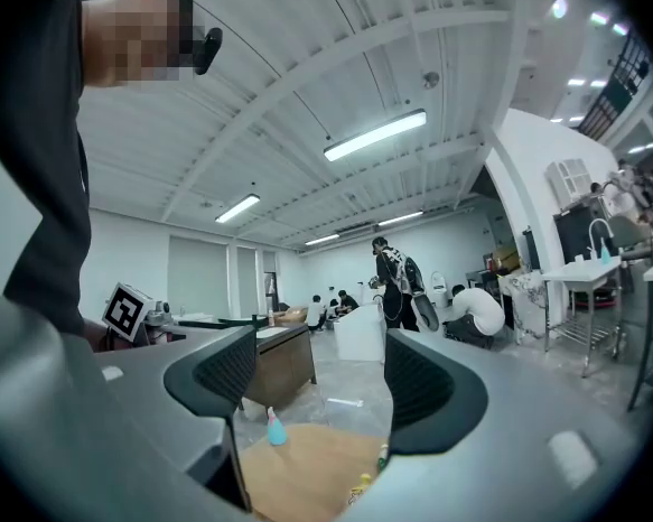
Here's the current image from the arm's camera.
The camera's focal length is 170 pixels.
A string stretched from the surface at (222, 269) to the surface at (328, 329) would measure 326cm.
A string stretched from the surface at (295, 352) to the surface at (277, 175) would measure 246cm.
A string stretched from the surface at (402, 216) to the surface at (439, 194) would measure 110cm.
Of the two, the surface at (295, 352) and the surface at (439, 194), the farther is the surface at (439, 194).
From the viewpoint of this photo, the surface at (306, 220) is 441cm away.
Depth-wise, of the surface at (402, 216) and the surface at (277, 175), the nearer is the surface at (277, 175).
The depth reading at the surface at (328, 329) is 438cm.
